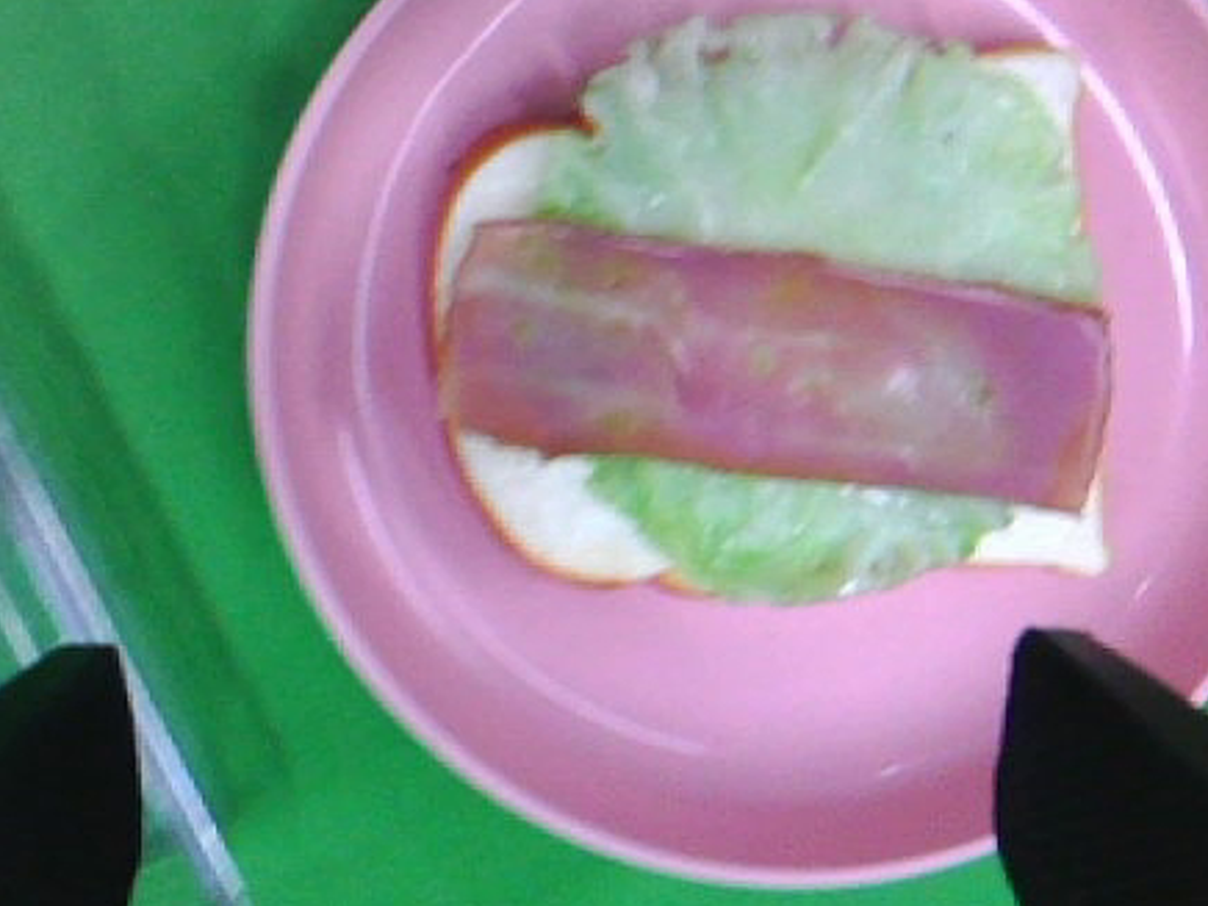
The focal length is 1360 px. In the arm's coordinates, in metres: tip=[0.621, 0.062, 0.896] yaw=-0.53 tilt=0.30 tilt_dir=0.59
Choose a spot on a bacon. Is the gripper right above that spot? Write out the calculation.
Bacon: pixel (591, 339)
Spot straight below the gripper: (444, 464)
Offset right in the picture ≈ 0.025 m
Offset up in the picture ≈ 0.026 m
Picture right, in the arm's axes = (cos(yaw), sin(yaw)) = (cos(-0.53), sin(-0.53)) = (0.863, -0.506)
Picture up, in the arm's axes = (-sin(yaw), cos(yaw)) = (0.506, 0.863)
Move = offset right · picture right + offset up · picture up = 0.025 · (0.863, -0.506) + 0.026 · (0.506, 0.863) = (0.035, 0.010) m
Target = tip + move = (0.621, 0.062) + (0.035, 0.010) = (0.656, 0.072) m
Length of the move = √(0.035² + 0.010²) = 0.036 m
Lined up (within 0.02 m)? 0.036 ≥ 0.02, so no
